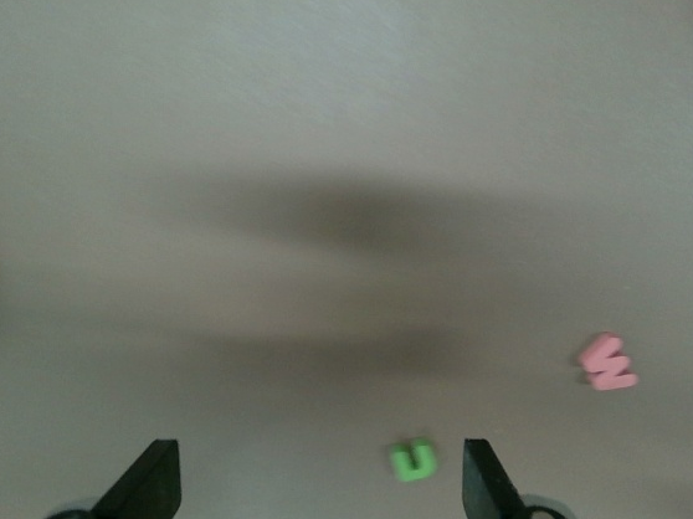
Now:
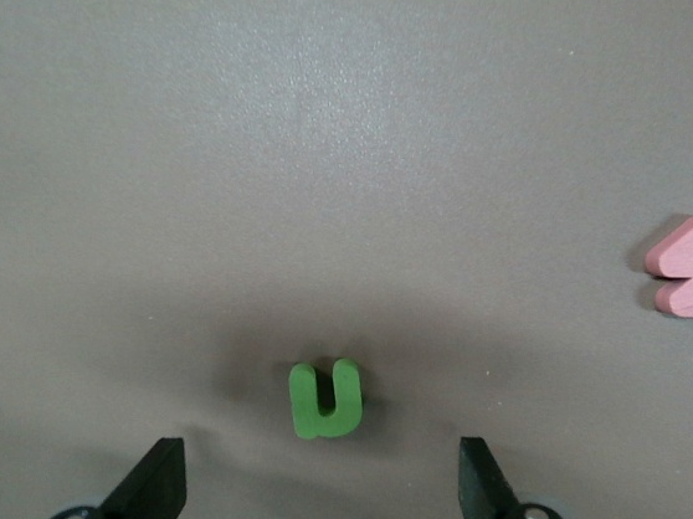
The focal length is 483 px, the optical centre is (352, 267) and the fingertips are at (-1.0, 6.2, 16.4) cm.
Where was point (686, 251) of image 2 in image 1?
[601, 357]
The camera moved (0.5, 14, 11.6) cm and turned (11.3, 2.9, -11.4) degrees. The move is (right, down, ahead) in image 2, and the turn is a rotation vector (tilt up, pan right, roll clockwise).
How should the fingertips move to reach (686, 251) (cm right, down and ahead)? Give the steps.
Same point in image 1: (601, 357)
Lens distortion: small
With the camera's turn undone = (601, 357) rotated by (-11.3, -2.9, 11.4) degrees = (554, 505)
Disparity in y = 505 - 251 = 254 px
Pixels from centre = 505 - 267 = 238 px
Depth = (focal length * move down - pixels from centre * move ahead) / disparity = (483 * 14 - 238 * 11.6) / 254 = (6762 - 2760.8) / 254 = 4001.2 / 254 = 15.8 cm
Right of the camera = (x - centre x) * depth / focal length = (686 - 352) * 15.8 / 483 = 10.9 cm
Down from the camera = (y - centre y) * depth / focal length = (251 - 267) * 15.8 / 483 = -0.5 cm
Offset = (right, down, depth) - fingertips = (10.9, -0.5, 15.8) - (-1.0, 6.2, 16.4) = (11.9, -6.7, -0.6) cm
Between the fingers? no
